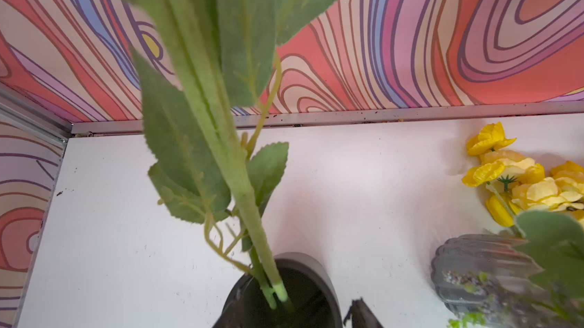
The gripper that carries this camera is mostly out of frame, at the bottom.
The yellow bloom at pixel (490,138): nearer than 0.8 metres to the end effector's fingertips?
Yes.
